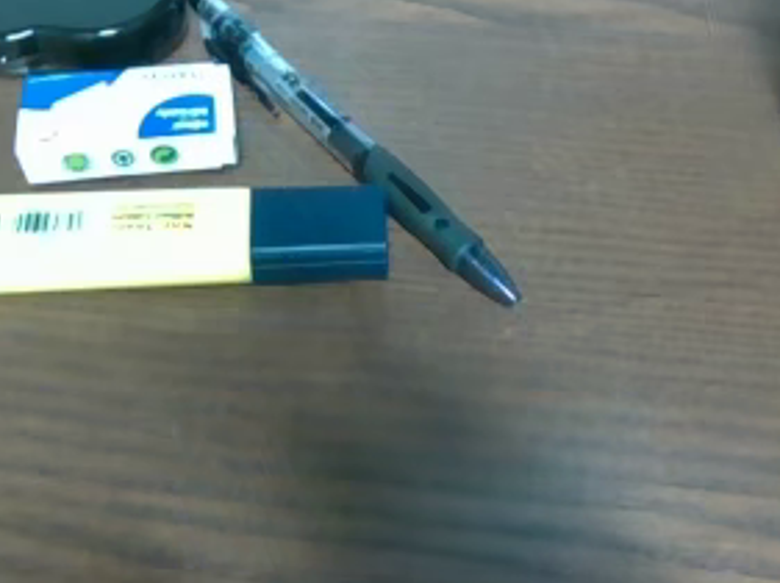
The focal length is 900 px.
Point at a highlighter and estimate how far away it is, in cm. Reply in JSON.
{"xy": [51, 242], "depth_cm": 21.4}
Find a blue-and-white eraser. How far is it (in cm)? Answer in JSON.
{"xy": [112, 123], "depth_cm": 23.3}
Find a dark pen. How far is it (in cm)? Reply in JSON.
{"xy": [242, 48], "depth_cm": 25.9}
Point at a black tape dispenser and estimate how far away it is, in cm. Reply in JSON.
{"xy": [68, 6], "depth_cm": 25.3}
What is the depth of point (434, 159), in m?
0.251
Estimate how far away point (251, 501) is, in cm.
19.8
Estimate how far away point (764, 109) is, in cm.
26.5
